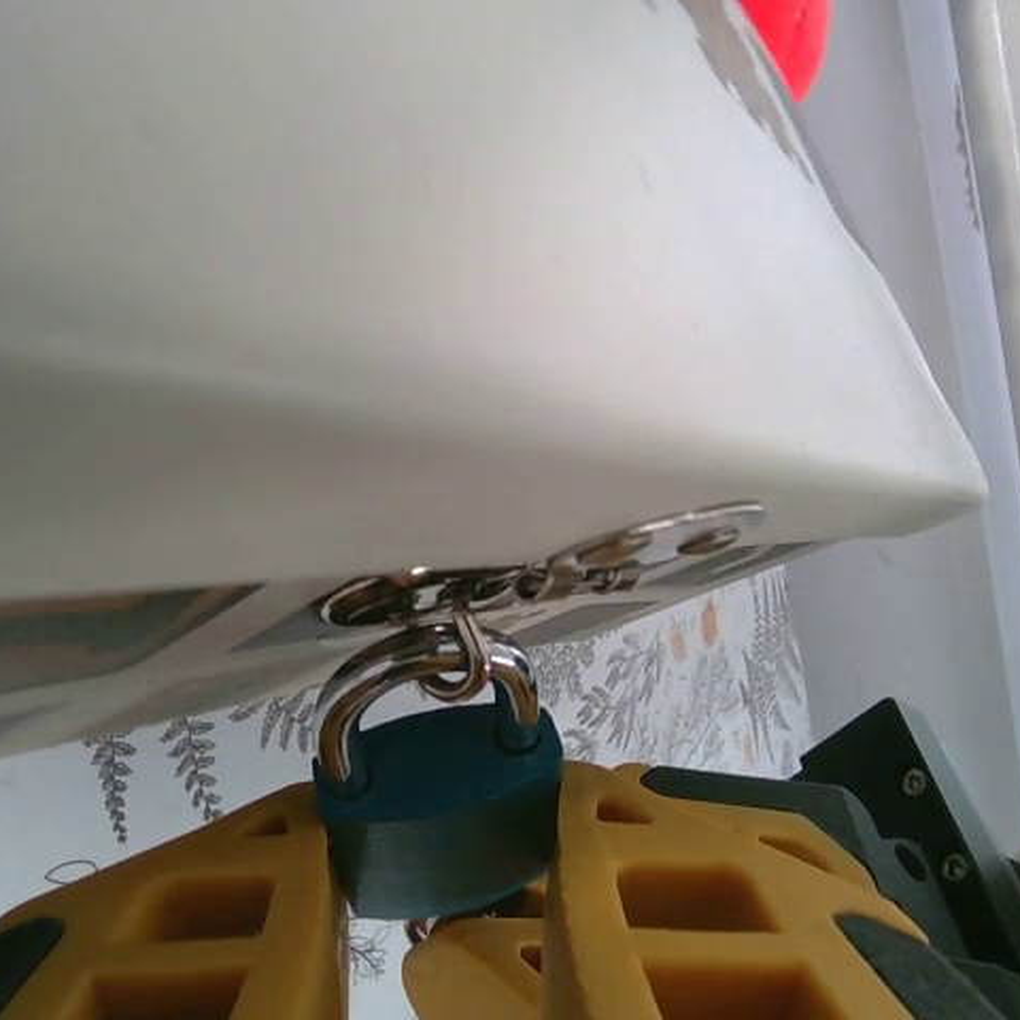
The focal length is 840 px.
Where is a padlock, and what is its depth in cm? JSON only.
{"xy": [438, 802], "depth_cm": 8.1}
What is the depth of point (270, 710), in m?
0.189
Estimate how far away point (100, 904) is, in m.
0.066
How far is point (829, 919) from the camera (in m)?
0.062
